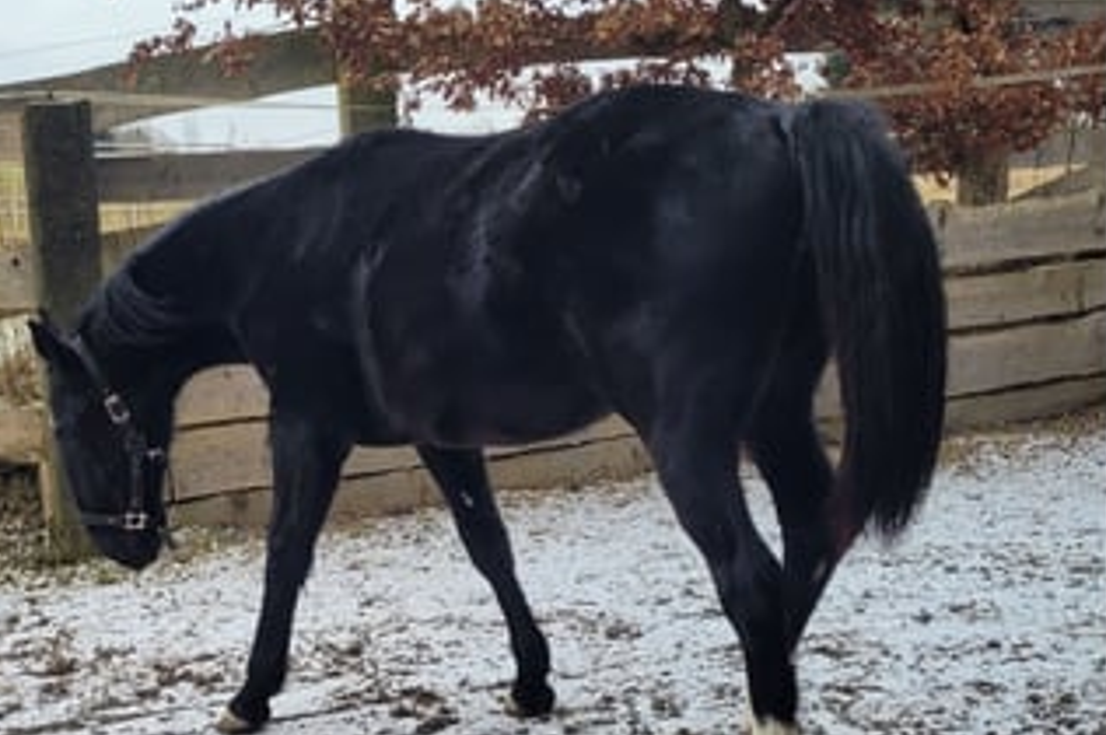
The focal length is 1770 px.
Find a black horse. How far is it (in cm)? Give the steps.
Position in the image: (544, 348)
Edges: (47, 362), (943, 334)
Span in pixels = √((943 − 47)² + (362 − 334)²) = 896 px
Physical span ≈ 222.4 cm
Depth = focal length × physical span ÷ span in pixels = 1770 × 222.4 ÷ 896 = 439.3 cm
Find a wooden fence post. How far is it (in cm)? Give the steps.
Position in the image: (61, 267)
Edges: (61, 103), (64, 561)
Span in pixels = √((64 − 61)² + (561 − 103)²) = 458 px
Physical span ≈ 116.9 cm
Depth = focal length × physical span ÷ span in pixels = 1770 × 116.9 ÷ 458 = 451.8 cm
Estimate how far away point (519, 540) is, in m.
4.736
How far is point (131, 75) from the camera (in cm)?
428.7
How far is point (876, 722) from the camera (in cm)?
457.3
